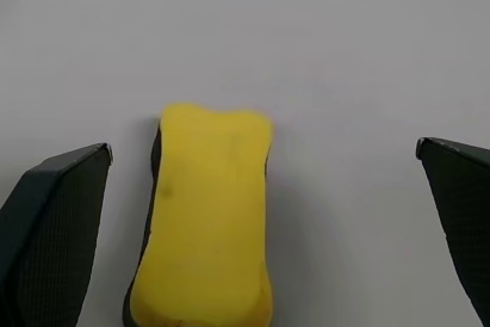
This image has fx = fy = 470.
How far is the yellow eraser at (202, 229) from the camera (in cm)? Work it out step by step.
Real span ≈ 3.0 cm
Edges: (146, 223), (265, 236)
Span in the image = √((265 - 146)² + (236 - 223)²) = 120 px
Depth = focal length · real span / span in the image = 470 · 3.0 / 120 = 11.8 cm
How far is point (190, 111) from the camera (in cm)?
14.2
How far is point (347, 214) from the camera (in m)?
0.142
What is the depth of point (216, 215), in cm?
12.2
